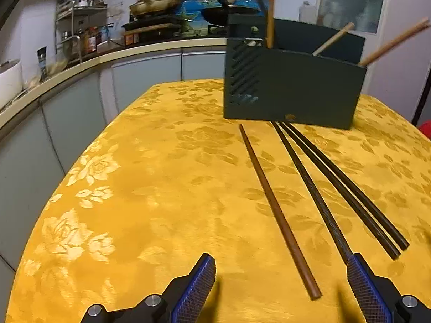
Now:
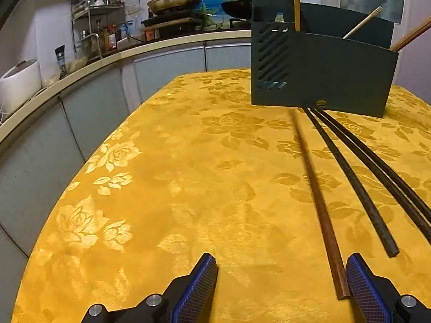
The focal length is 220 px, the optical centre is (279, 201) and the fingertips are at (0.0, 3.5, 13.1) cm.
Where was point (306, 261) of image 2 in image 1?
[270, 269]
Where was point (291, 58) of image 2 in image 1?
[262, 74]
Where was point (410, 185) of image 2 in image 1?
[370, 197]
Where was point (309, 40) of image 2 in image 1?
[280, 56]
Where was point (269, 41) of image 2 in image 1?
[242, 58]
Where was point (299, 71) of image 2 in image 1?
[270, 86]
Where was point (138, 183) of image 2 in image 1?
[118, 197]
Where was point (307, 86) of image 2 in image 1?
[277, 100]
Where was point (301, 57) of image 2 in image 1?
[272, 73]
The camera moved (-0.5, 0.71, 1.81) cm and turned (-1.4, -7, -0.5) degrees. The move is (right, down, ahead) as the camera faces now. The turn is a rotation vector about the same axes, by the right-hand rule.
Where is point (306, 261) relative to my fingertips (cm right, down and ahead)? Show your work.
Same point in image 1: (270, 269)
Lens distortion: too large to triangulate
Depth by eye: about 12.9 cm
Right of the camera = (x - centre x) * depth / focal length = (306 - 279) * 12.9 / 220 = 1.6 cm
Down from the camera = (y - centre y) * depth / focal length = (261 - 201) * 12.9 / 220 = 3.5 cm
From the fingertips = (right, down, depth) - fingertips = (1.6, 3.5, 12.9) - (0.0, 3.5, 13.1) = (1.6, 0.0, -0.2) cm
Between the fingers? yes
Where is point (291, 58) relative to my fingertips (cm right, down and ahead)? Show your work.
Same point in image 1: (262, 74)
Lens distortion: too large to triangulate
Depth by eye: about 24.8 cm
Right of the camera: about 1.7 cm
Down from the camera: about -19.2 cm
From the fingertips = (right, down, depth) - fingertips = (1.7, -19.2, 24.8) - (0.0, 3.5, 13.1) = (1.7, -22.7, 11.7) cm
Between the fingers? no
